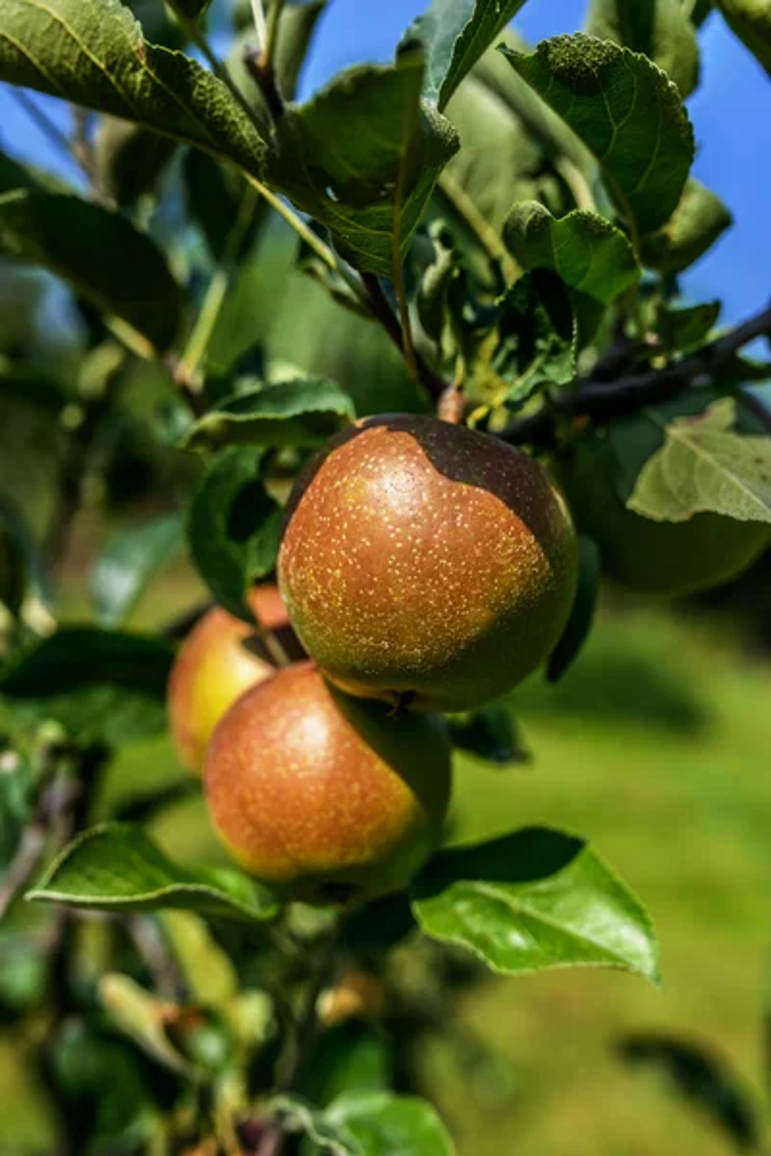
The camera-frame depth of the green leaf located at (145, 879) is 45.2 centimeters.
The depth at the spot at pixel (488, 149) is 53.3 centimeters.
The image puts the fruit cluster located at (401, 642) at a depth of 39.8 centimeters.
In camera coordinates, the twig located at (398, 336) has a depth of 43.6 centimeters.
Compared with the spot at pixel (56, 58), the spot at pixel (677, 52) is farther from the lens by 6.5 centimeters.
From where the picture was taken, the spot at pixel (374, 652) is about 40.1 centimeters away.
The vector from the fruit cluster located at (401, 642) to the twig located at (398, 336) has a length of 8.1 centimeters.
